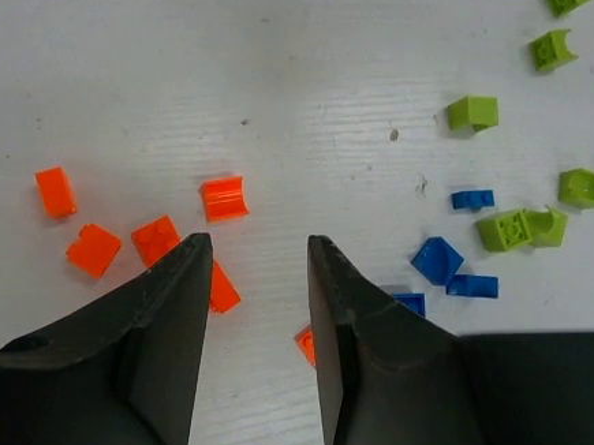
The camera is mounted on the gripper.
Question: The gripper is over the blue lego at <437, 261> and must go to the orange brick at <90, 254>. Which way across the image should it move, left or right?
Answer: left

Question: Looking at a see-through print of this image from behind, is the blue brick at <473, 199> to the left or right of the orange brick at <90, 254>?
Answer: left

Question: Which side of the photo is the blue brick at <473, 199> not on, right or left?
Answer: left

